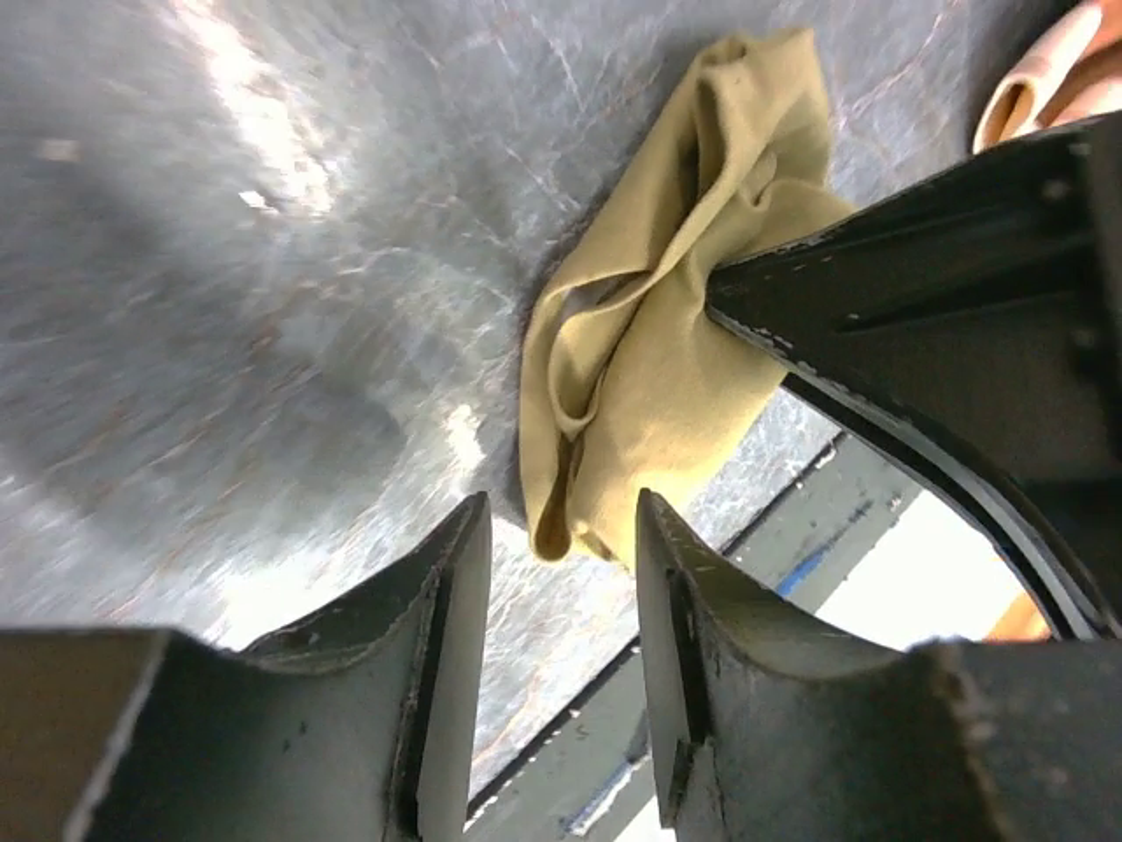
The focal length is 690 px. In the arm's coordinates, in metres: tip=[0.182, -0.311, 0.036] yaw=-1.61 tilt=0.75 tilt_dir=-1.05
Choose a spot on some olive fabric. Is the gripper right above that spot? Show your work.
Olive fabric: at (644, 393)
Going straight down, the gripper lands at: (491, 456)
Error right in the picture ≈ 0.030 m
Error up in the picture ≈ 0.016 m
Picture right, in the arm's axes = (cos(yaw), sin(yaw)) = (cos(-1.61), sin(-1.61)) = (-0.039, -0.999)
Picture up, in the arm's axes = (-sin(yaw), cos(yaw)) = (0.999, -0.039)
Move = error right × picture right + error up × picture up = 0.030 × (-0.039, -0.999) + 0.016 × (0.999, -0.039) = (0.015, -0.031) m
Goal = tip + move = (0.182, -0.311) + (0.015, -0.031) = (0.197, -0.342) m
Distance to move = √(0.015² + (-0.031)²) = 0.034 m
Lined up (within 0.02 m)? 0.034 ≥ 0.02, so no
